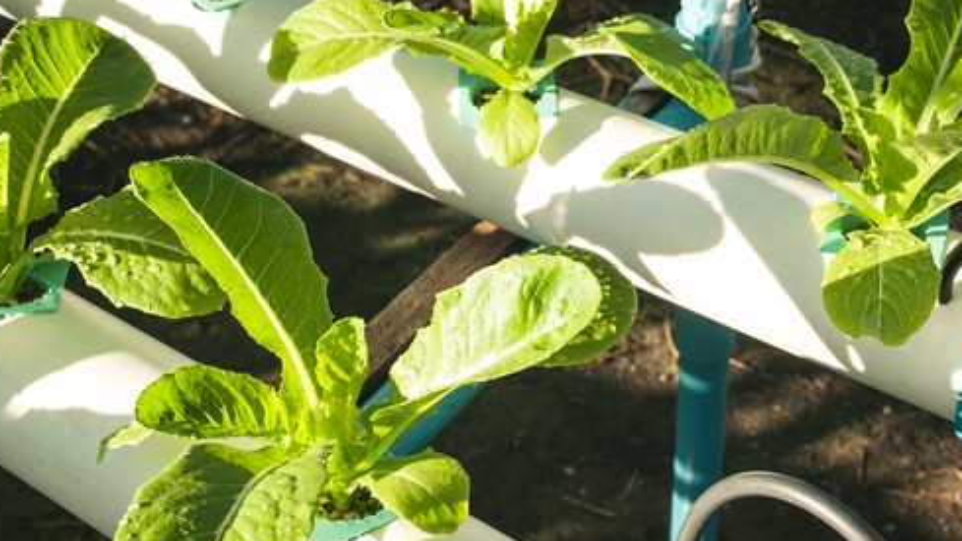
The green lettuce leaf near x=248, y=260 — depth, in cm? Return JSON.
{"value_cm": 81.4}
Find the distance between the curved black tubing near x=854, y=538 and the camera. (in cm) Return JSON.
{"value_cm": 67.9}
